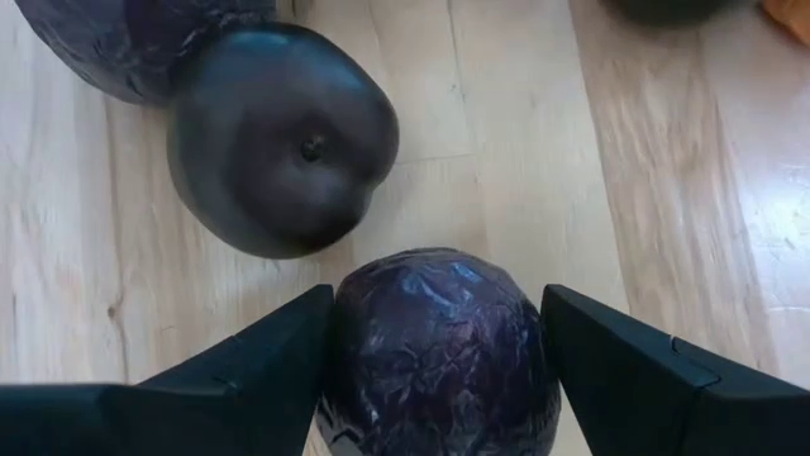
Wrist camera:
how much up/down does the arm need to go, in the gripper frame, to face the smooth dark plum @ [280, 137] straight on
4.4 cm up.

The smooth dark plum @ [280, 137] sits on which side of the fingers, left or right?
Left.

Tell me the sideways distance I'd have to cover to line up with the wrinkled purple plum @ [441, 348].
0.3 cm left.

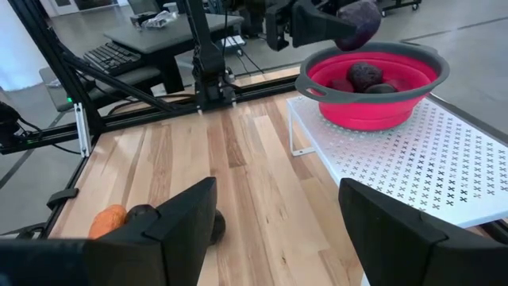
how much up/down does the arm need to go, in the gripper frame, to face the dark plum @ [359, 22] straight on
8.6 cm up.

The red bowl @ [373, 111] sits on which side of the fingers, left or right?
Right.

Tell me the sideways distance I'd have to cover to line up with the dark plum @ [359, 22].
12.4 cm right.

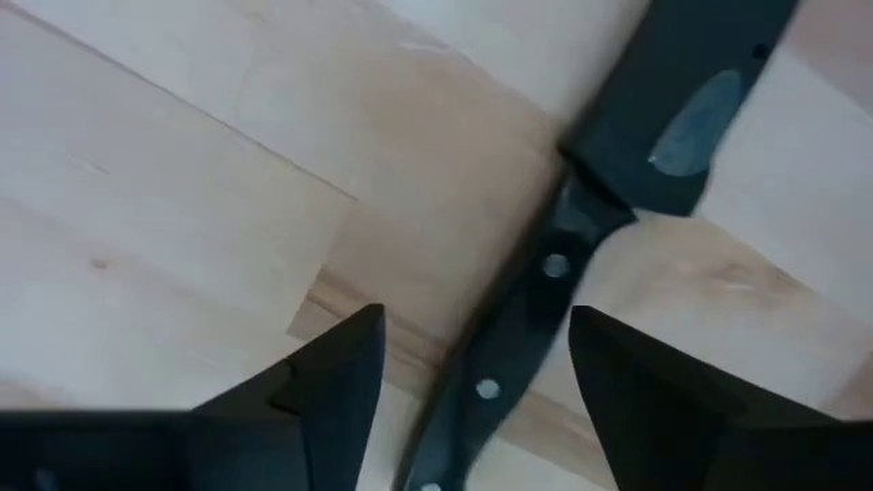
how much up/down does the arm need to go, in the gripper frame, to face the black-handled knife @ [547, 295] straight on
0.4 cm up.

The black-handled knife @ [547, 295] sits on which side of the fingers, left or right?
Right.

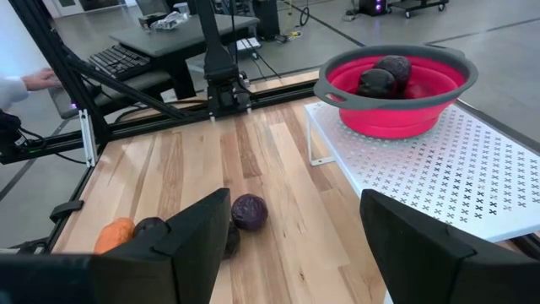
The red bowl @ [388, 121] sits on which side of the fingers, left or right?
Right.

